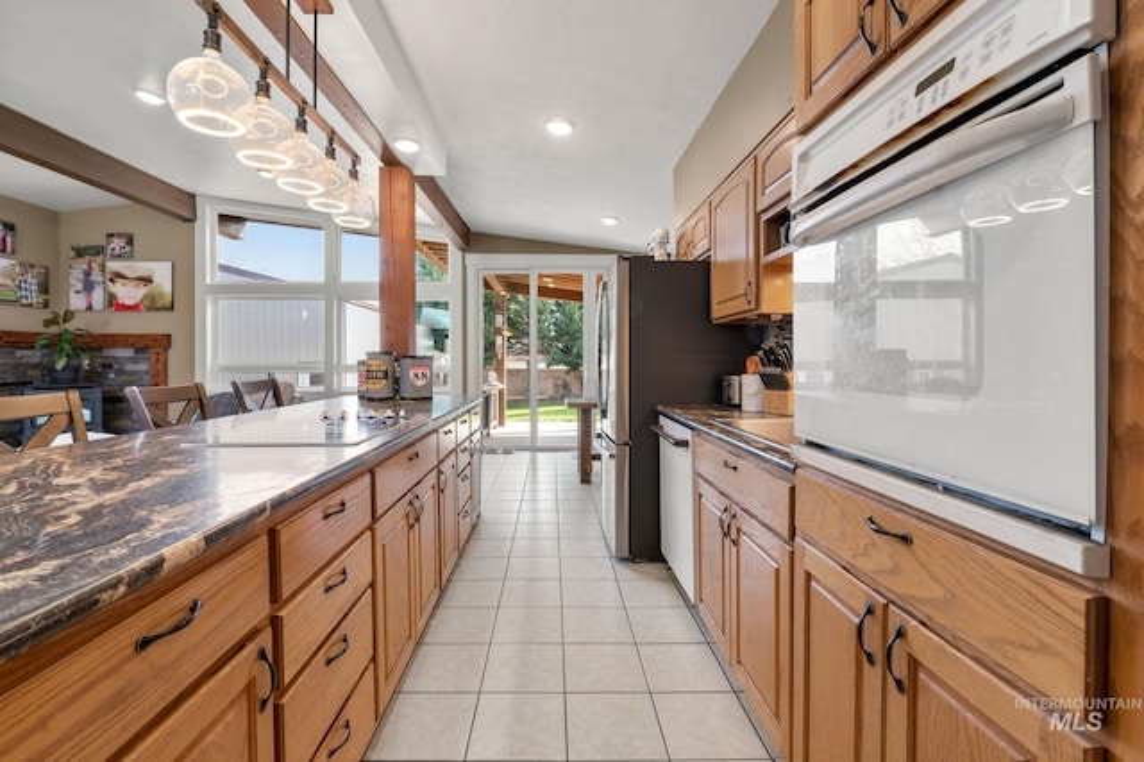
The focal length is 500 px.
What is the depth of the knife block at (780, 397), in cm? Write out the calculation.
Opposite edges: (782, 373), (782, 416)
Real span ~ 20.0 cm
Span in pixels = 416 - 373 = 43 px
Distance = focal length * real span / span in pixels = 500 * 20.0 / 43 = 232.6 cm
